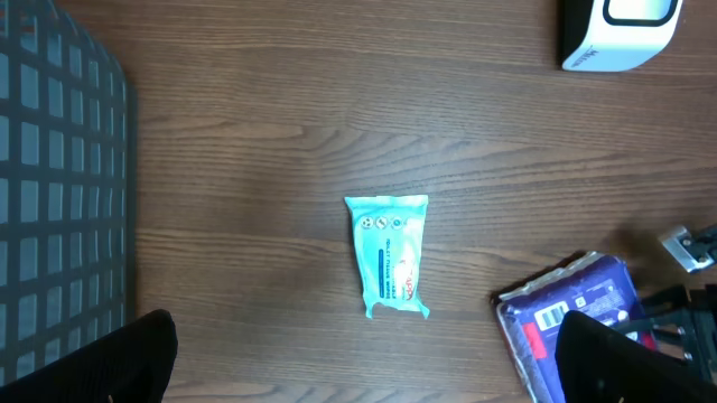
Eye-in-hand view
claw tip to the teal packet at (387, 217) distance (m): 0.284
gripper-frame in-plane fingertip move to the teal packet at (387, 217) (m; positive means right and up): [0.027, -0.107]
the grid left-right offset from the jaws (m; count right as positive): -0.214
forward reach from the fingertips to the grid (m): 0.165
